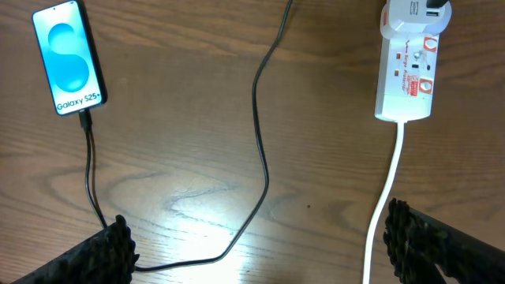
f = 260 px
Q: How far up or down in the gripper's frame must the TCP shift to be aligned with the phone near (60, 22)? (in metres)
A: up 0.075 m
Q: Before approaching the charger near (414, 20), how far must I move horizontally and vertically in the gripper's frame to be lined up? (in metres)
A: right 0.188 m and up 0.077 m
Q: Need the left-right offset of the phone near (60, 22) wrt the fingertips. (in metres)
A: left 0.272 m
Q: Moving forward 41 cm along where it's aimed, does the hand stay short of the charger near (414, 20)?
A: no
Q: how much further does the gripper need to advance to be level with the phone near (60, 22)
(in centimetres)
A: 32.4 cm
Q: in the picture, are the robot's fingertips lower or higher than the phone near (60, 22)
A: lower
